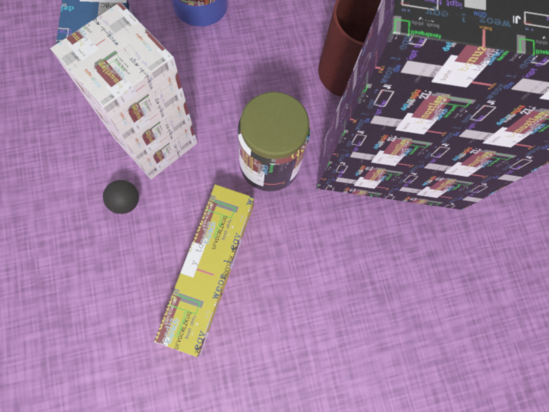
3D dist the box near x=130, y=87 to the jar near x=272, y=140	13.9 centimetres
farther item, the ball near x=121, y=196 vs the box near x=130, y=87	the ball
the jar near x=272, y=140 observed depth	42.8 centimetres
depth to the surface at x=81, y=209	51.7 centimetres
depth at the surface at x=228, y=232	47.9 centimetres
